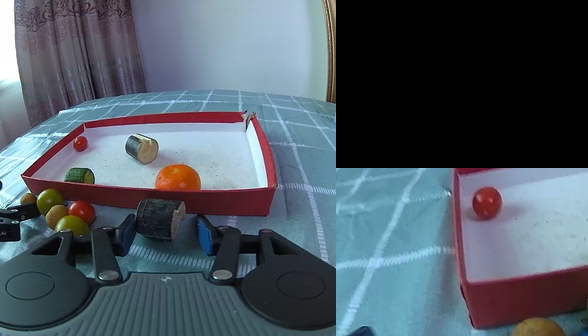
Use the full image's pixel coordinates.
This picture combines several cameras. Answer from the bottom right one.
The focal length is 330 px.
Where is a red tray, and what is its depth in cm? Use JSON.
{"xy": [575, 289], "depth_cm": 17.0}
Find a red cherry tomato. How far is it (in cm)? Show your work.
Pixel: (487, 203)
Endpoints: (487, 186), (487, 220)
Span in the image = 220 - 186 = 34 px
Actual span ≈ 3.0 cm
Depth = focal length · actual span / span in the image = 330 · 3.0 / 34 = 29.1 cm
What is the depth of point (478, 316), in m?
0.180
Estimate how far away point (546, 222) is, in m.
0.266
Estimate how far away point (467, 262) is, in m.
0.239
